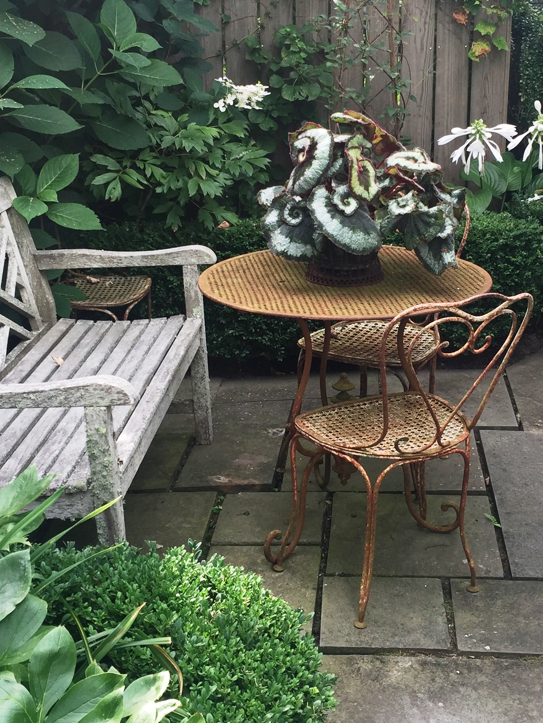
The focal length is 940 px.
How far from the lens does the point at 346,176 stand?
2.66 meters

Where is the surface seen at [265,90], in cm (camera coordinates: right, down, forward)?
(-3, -126, 435)

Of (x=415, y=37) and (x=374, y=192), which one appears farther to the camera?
(x=415, y=37)

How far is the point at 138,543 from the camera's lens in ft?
9.73

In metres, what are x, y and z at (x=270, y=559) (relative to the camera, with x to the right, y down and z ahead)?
(0.00, 0.59, 2.84)

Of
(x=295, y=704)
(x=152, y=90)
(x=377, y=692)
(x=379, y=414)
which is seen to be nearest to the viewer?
(x=295, y=704)

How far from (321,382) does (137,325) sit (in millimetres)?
714

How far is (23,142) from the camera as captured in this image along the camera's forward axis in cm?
343

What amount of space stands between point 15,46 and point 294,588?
2.19 meters

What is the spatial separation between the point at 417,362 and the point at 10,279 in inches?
56.7

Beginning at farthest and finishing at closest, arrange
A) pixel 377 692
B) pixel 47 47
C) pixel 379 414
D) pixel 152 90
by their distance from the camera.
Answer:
pixel 152 90 → pixel 47 47 → pixel 379 414 → pixel 377 692

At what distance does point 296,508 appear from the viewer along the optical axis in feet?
9.34

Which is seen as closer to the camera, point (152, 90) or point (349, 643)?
point (349, 643)

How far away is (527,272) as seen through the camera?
425 centimetres

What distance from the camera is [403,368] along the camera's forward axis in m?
2.72

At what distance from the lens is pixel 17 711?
1.23 m

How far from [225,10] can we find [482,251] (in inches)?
68.7

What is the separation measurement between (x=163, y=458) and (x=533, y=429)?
1430 mm

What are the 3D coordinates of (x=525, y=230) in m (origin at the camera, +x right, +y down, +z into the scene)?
(1.17, -0.60, 4.24)

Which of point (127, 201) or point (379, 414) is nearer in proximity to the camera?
point (379, 414)

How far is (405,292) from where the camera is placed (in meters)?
2.82

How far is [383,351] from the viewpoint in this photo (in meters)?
2.34

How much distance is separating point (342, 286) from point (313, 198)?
1.11 ft
